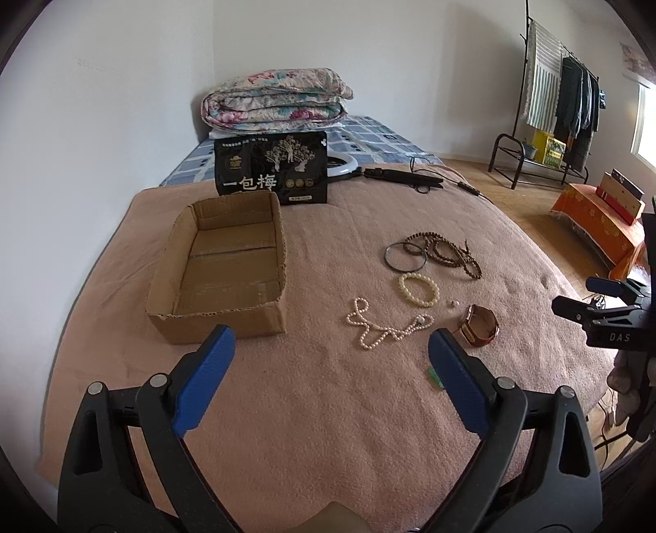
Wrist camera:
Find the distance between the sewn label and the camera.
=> This image doesn't seem to have a sewn label in it.
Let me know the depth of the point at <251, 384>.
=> The depth at the point at <251, 384> is 238mm.
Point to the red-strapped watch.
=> <481, 325>
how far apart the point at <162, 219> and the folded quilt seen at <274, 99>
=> A string stretched from the point at <162, 219> to the folded quilt seen at <274, 99> would measure 871mm.
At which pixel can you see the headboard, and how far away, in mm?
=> This image doesn't seem to have a headboard in it.
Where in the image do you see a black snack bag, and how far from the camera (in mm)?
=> <270, 168>, 481mm
